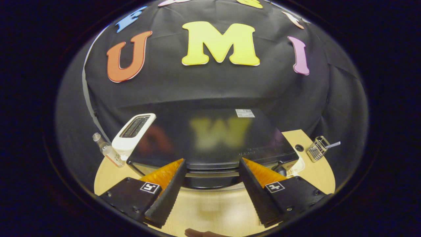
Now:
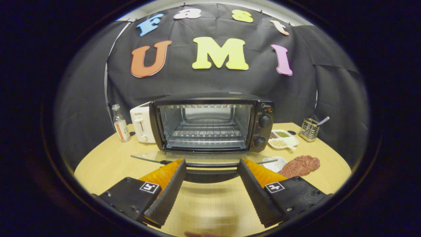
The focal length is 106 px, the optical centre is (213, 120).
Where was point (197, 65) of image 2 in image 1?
[189, 61]
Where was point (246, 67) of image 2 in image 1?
[257, 63]
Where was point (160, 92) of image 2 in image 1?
[145, 99]
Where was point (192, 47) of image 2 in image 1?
[181, 36]
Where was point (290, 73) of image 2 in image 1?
[307, 72]
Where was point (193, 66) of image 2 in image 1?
[183, 62]
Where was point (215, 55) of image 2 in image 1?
[215, 44]
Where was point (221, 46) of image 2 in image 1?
[222, 32]
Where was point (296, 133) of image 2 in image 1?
[303, 149]
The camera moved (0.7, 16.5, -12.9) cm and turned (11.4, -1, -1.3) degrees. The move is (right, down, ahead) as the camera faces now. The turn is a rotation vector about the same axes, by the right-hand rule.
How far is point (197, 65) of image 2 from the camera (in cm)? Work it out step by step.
Match in image 1: (189, 61)
Lens distortion: too large to triangulate
Estimated depth ≈ 54.9 cm
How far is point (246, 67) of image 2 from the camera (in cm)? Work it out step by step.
Match in image 1: (257, 63)
Lens distortion: too large to triangulate
Estimated depth ≈ 56.7 cm
